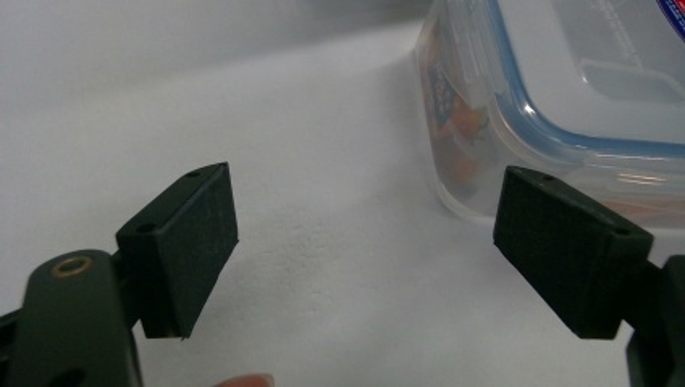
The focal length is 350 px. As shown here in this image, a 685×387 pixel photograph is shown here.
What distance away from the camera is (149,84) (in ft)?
0.52

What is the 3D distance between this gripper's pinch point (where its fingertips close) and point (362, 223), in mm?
46

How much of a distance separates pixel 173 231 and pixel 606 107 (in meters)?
0.25

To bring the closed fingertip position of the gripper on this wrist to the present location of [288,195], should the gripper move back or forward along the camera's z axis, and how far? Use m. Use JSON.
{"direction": "forward", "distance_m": 0.041}

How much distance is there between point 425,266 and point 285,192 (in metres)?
0.07

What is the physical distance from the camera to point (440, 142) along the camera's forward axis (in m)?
0.17

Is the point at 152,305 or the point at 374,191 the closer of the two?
the point at 152,305

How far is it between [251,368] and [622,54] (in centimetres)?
30.0

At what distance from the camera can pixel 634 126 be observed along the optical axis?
0.21 meters

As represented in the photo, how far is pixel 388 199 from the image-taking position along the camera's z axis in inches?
6.22

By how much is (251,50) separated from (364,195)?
0.10 m

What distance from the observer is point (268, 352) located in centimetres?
12.1

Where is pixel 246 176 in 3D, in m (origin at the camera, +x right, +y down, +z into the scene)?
(-0.041, -0.007, 0.149)

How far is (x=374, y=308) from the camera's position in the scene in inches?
5.33

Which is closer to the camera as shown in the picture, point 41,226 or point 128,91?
point 41,226

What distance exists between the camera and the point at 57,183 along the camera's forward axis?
13.2cm

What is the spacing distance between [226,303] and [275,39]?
138 mm

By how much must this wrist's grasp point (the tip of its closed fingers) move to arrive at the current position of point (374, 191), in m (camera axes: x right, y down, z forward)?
(0.009, 0.003, 0.051)

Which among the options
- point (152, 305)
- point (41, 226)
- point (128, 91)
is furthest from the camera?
point (128, 91)

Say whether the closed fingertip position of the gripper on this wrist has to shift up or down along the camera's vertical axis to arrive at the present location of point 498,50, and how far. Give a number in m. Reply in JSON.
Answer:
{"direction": "up", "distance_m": 0.046}

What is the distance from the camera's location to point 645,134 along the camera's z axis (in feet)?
0.69

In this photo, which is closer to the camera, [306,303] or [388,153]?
[306,303]

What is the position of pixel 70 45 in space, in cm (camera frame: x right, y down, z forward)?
(-12.5, -6.8, 16.0)

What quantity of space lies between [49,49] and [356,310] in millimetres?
178

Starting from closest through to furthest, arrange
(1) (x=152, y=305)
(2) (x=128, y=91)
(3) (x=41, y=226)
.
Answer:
1. (1) (x=152, y=305)
2. (3) (x=41, y=226)
3. (2) (x=128, y=91)

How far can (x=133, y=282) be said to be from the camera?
6.9 cm

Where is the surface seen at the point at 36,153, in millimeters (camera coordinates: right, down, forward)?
(-119, -16, 135)
